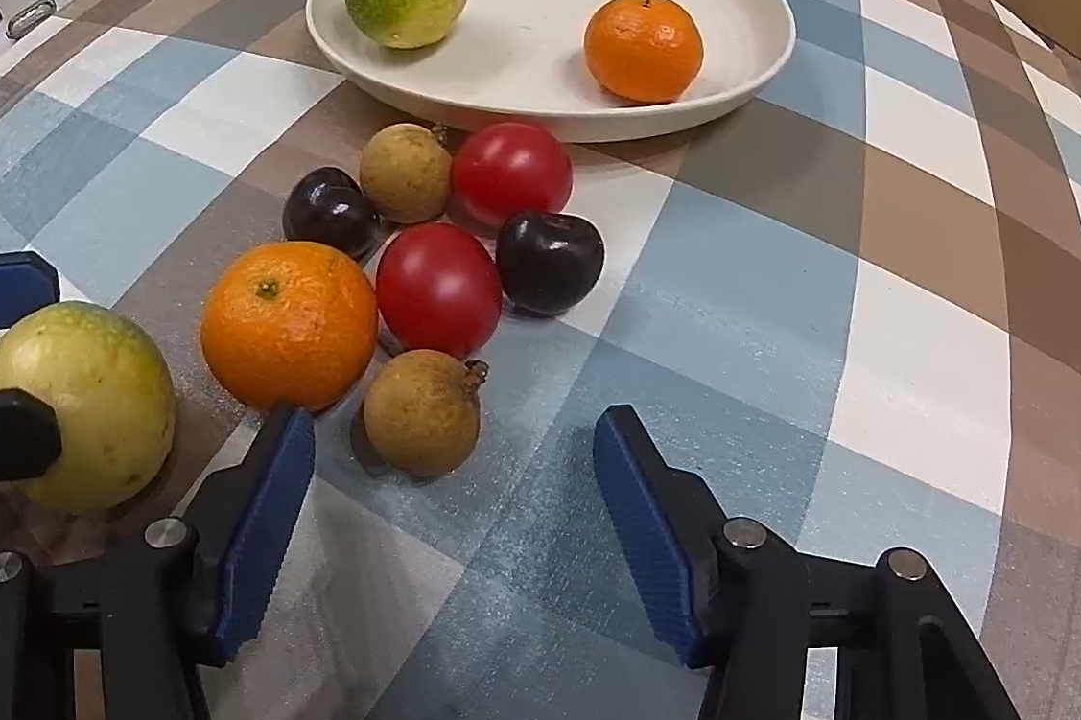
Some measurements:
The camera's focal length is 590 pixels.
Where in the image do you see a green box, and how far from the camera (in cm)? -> Not in the image.
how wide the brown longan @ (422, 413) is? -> About 2.6 centimeters.
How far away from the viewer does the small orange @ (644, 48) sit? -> About 18.0 centimeters.
